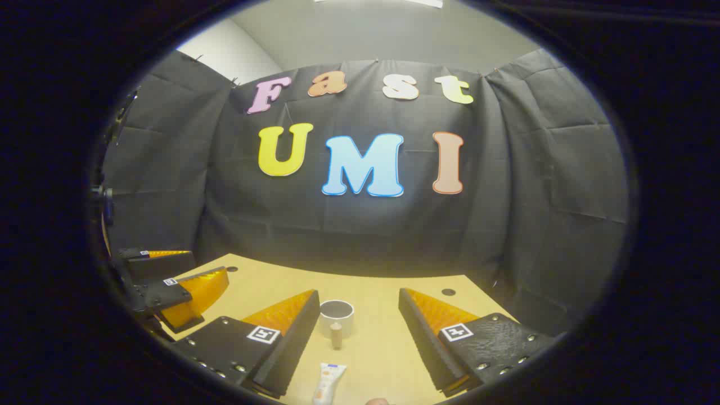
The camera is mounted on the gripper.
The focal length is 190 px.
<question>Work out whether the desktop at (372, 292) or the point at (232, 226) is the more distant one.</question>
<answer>The point at (232, 226) is the farther one.</answer>
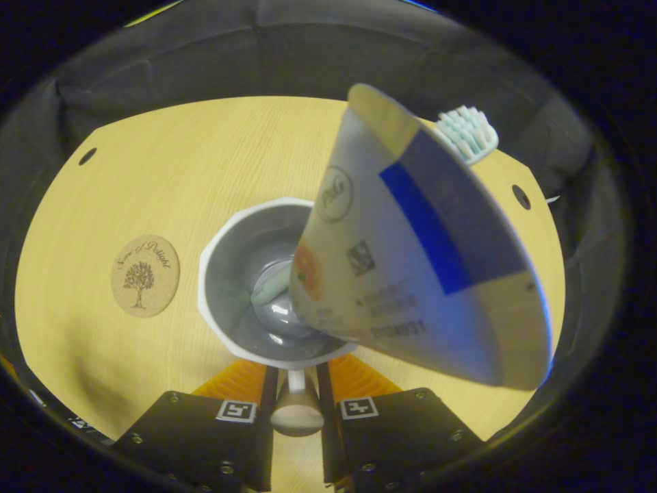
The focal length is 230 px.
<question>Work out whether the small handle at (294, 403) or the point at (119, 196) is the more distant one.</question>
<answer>The point at (119, 196) is the farther one.</answer>
